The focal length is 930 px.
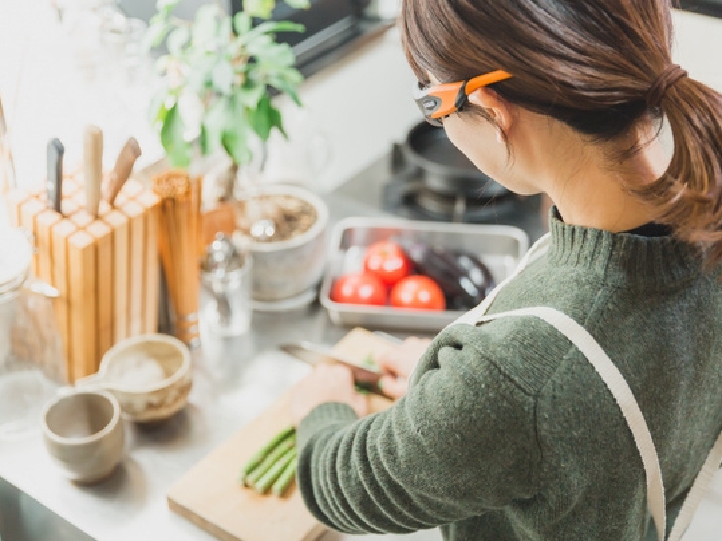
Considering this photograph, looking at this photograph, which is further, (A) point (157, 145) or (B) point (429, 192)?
(B) point (429, 192)

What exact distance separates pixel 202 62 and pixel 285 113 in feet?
1.55

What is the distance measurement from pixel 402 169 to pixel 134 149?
2.62 feet

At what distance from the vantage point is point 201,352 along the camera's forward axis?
1.31 metres

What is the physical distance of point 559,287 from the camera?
2.46 feet

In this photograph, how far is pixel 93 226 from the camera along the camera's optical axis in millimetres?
1126

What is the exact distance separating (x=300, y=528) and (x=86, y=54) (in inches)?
27.3

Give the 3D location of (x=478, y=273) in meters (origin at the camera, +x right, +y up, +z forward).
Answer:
(0.18, -0.01, 1.40)

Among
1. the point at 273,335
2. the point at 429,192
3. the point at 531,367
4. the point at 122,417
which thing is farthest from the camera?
the point at 429,192

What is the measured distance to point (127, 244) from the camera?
116 centimetres

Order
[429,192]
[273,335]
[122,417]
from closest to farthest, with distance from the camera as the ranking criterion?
[122,417] → [273,335] → [429,192]

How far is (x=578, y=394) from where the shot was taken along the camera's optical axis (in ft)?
2.31

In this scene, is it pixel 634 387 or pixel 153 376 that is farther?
pixel 153 376

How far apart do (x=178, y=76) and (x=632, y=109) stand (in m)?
0.73

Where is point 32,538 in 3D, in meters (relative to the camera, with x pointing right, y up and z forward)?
(-0.40, -0.33, 1.13)

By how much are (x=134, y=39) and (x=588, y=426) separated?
932 mm

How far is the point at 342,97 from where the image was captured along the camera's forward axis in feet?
6.11

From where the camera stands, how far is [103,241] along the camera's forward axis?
1116 millimetres

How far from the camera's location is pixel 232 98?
1.20 meters

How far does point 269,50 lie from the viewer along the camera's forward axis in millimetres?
1223

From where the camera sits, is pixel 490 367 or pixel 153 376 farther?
pixel 153 376

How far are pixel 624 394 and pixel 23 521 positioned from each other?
0.76 meters

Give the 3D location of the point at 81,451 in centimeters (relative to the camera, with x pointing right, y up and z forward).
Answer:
(-31, -20, 102)
